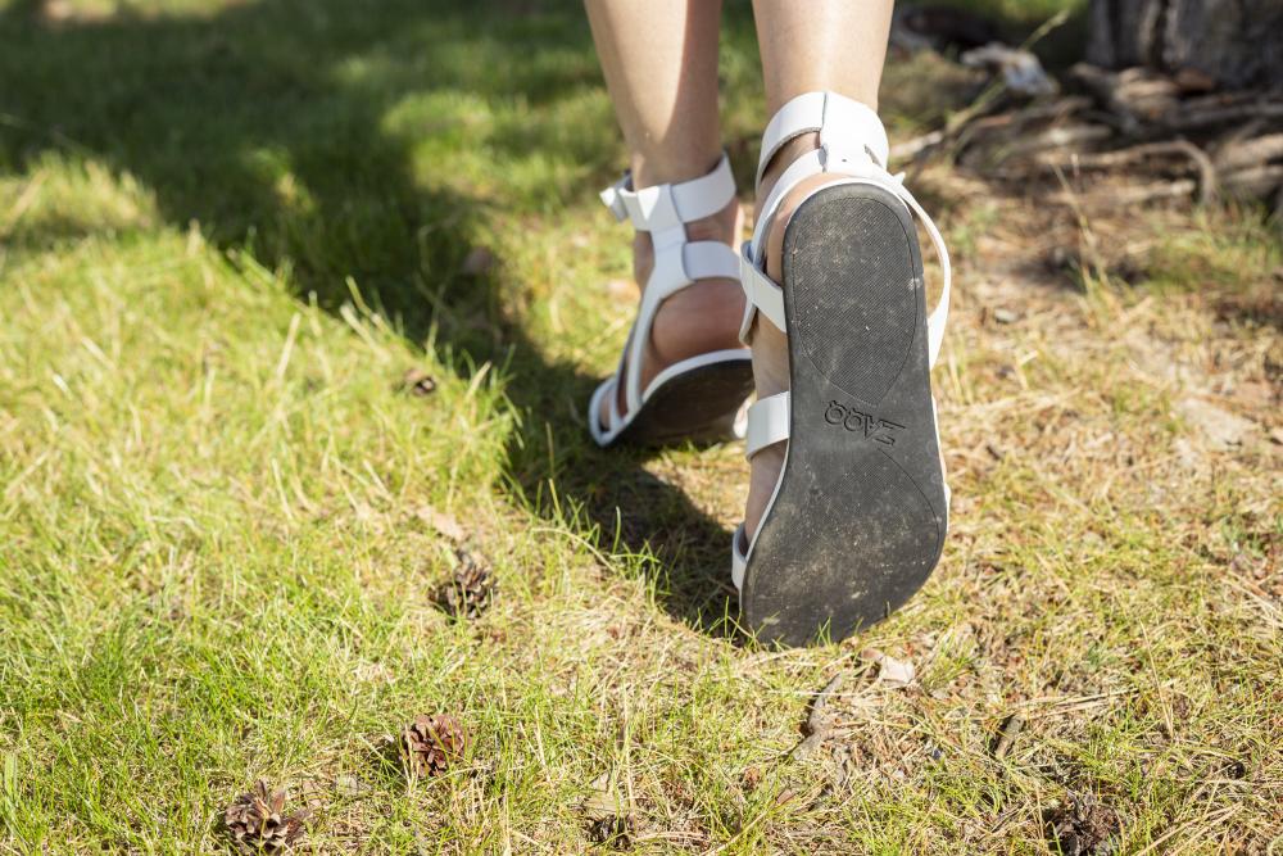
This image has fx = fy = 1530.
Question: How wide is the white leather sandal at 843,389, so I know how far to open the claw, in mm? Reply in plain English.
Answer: Side to side, the width of the white leather sandal at 843,389 is about 81 mm.

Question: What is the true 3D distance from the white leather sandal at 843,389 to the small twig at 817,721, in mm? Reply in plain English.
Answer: Measured in 3D, the distance from the white leather sandal at 843,389 to the small twig at 817,721 is 165 mm.

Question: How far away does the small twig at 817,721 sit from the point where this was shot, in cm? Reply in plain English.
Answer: Seen from the camera, the small twig at 817,721 lies at a depth of 75.0 cm.

